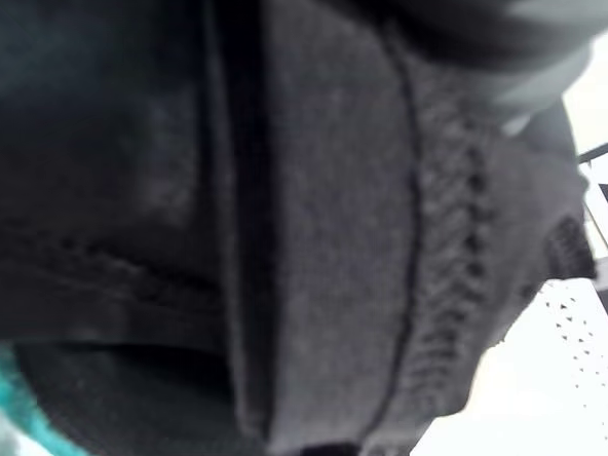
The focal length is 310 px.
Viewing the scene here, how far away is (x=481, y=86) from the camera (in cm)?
6.7

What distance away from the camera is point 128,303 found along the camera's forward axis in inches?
2.38

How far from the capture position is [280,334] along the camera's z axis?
56mm

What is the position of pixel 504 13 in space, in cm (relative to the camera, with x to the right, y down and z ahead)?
(3.6, -3.8, 5.5)

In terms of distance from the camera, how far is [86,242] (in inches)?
2.28

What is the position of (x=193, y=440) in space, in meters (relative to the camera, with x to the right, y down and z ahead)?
(-0.027, 0.051, 0.075)

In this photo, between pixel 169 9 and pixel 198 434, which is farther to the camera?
pixel 198 434

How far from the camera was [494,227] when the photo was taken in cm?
6.6

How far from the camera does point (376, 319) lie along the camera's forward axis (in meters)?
0.062

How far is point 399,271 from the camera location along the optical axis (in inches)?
2.40

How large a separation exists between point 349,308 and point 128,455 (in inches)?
2.68

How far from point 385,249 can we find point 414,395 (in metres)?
0.036

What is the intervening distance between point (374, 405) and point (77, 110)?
8.1 cm

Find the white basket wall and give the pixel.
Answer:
[577, 367]

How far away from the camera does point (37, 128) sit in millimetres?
55

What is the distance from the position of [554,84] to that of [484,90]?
0.018 metres
